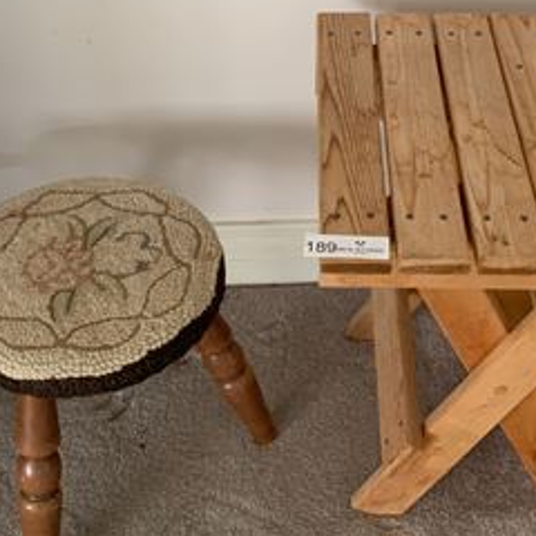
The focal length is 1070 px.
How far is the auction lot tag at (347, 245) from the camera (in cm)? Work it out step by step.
Edge pixels: (304, 247), (390, 248)
Real size ≈ 7.1 cm
Apparent size = √((390 − 304)² + (248 − 247)²) = 86 px
Distance from the camera = focal length × real size ÷ apparent size = 1070 × 7.1 ÷ 86 = 88.3 cm
